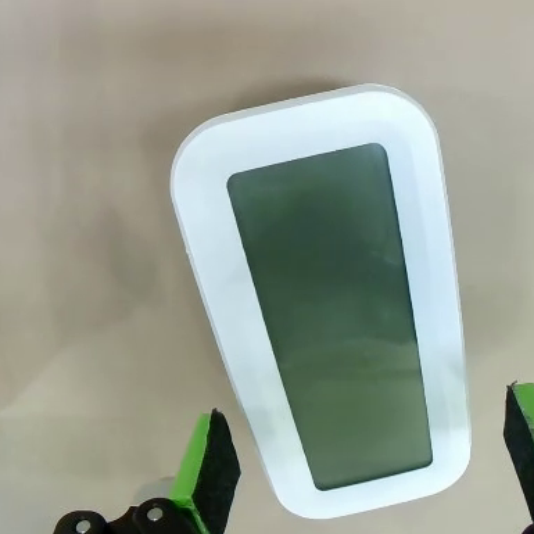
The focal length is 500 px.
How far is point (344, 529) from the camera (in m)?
0.232
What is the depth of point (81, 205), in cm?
16.1
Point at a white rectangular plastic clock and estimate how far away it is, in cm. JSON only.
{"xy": [312, 211], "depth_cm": 12.4}
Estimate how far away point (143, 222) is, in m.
0.167
